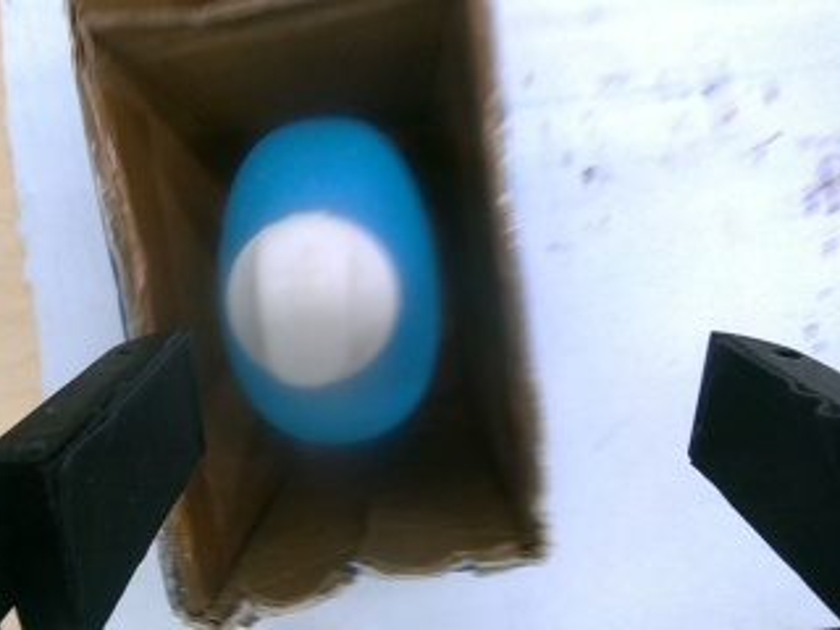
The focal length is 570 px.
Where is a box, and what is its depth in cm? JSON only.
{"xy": [297, 515], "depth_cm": 19.0}
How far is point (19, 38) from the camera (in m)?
0.31
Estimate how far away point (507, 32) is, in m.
0.30
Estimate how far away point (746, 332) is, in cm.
29.9
